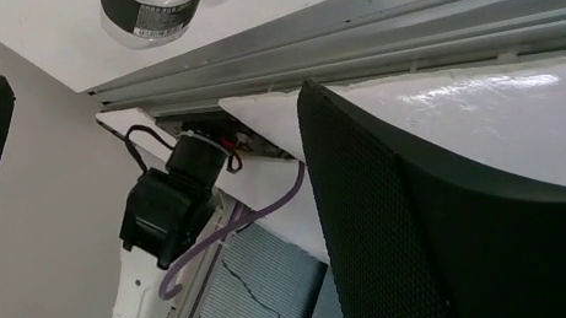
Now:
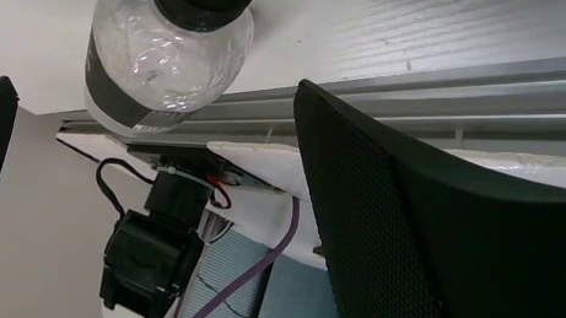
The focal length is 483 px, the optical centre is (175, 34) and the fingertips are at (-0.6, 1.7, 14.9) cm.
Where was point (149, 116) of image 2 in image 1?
[141, 11]
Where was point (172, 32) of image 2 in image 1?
out of view
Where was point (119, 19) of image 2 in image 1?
out of view
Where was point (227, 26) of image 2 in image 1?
out of view
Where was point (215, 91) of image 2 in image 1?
out of view
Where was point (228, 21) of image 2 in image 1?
out of view
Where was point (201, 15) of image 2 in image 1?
out of view
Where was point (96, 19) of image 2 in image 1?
out of view
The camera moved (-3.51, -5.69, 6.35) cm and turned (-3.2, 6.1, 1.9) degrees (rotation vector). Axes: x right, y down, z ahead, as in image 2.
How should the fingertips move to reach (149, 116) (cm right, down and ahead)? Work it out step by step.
In image 1: (141, 11)
Lens distortion: small
Corrected for the turn = (141, 11) rotated by (3.2, -6.1, -1.9) degrees = (87, -15)
Disparity in y = -15 - 116 = -131 px
Pixels from centre = -15 - 34 = -49 px
Depth = (focal length × move down - pixels from centre × move ahead) / disparity = (483 × (-5.69) - (-49) × 6.35) / (-131) = (-2748.27 - (-311.15)) / (-131) = -2437.12 / (-131) = 18.6 cm
Right of the camera = (x - centre x) × depth / focal length = (149 - 175) × 18.6 / 483 = -1.0 cm
Down from the camera = (y - centre y) × depth / focal length = (116 - 34) × 18.6 / 483 = 3.2 cm
Offset = (right, down, depth) - fingertips = (-1.0, 3.2, 18.6) - (-0.6, 1.7, 14.9) = (-0.4, 1.5, 3.7) cm
Between the fingers? no
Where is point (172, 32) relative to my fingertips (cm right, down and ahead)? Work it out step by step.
In image 1: out of view, so can't triangulate
Depth ≈ 15.8 cm
Right of the camera = (x - centre x) × depth / focal length = (172 - 175) × 15.8 / 483 = -0.1 cm
Down from the camera = (y - centre y) × depth / focal length = (32 - 34) × 15.8 / 483 = -0.1 cm
Offset = (right, down, depth) - fingertips = (-0.1, -0.1, 15.8) - (-0.6, 1.7, 14.9) = (0.5, -1.8, 0.9) cm
Between the fingers? no
